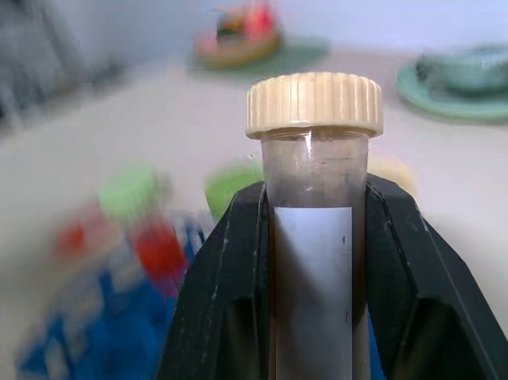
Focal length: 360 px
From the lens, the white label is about 76 mm away.
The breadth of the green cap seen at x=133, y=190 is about 35 mm.
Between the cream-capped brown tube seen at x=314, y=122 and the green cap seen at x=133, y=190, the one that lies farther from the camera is the green cap.
